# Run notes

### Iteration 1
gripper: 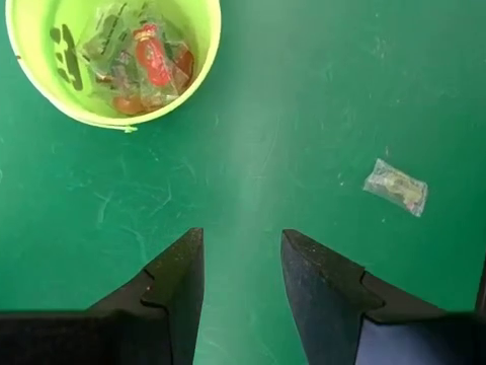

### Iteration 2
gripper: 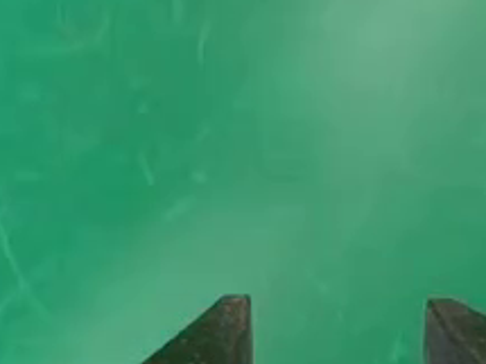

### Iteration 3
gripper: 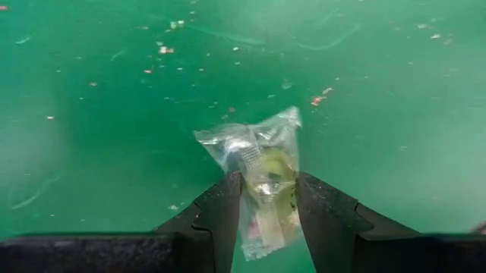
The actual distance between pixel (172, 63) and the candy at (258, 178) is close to 5.7 cm.
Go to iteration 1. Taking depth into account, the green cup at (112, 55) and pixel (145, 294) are 28.7 cm apart.
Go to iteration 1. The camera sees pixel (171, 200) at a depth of 34.8 cm.
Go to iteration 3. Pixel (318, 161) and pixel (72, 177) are 10.3 cm apart.
